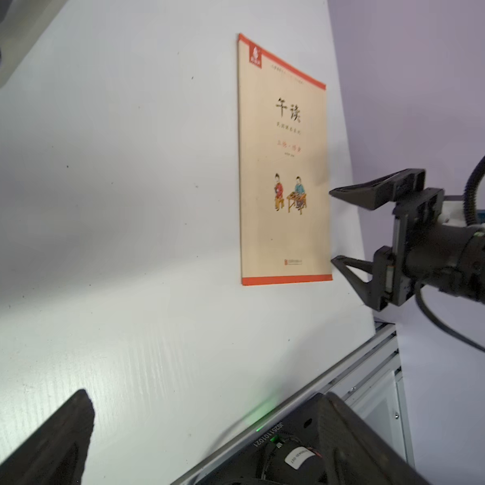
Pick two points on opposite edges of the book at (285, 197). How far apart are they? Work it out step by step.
Physical size ≈ 26.6 cm
Endpoints: (282, 60), (287, 282)
Size in pixels = √((287 - 282)² + (282 - 60)²) = 222 px
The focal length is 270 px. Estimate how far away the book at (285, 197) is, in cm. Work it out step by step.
Depth = focal length · physical size / size in pixels = 270 · 26.6 / 222 = 32.4 cm
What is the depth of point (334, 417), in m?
0.083
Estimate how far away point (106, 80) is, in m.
0.222
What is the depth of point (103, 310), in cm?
21.1
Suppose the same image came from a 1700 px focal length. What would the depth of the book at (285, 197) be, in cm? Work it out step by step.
Depth = focal length · physical size / size in pixels = 1700 · 26.6 / 222 = 203.7 cm
